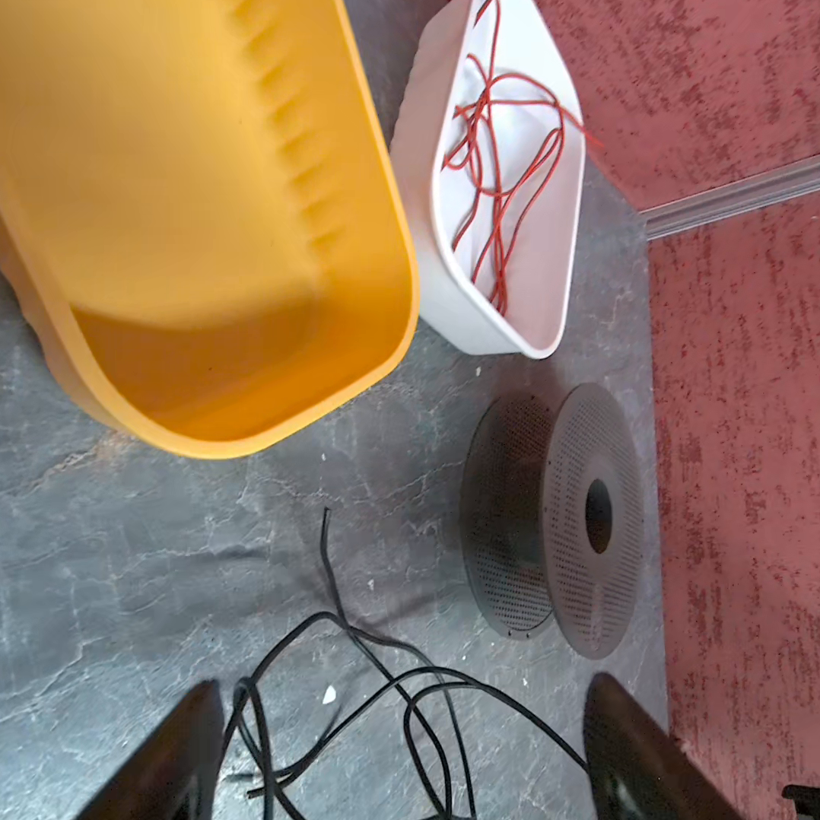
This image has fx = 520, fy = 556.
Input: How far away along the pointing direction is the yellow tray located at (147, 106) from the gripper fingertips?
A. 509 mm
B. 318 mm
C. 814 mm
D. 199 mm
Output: D
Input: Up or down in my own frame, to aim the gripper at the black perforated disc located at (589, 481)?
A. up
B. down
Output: B
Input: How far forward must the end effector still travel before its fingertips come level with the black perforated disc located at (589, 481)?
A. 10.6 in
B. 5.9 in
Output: A
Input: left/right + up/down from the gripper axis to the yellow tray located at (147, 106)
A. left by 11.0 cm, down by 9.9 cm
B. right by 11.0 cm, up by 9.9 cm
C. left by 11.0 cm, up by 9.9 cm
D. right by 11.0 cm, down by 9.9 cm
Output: C
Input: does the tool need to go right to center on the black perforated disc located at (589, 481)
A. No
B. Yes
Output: B
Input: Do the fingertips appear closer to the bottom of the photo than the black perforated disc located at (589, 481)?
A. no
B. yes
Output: B
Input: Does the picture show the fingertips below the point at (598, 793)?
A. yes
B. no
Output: B
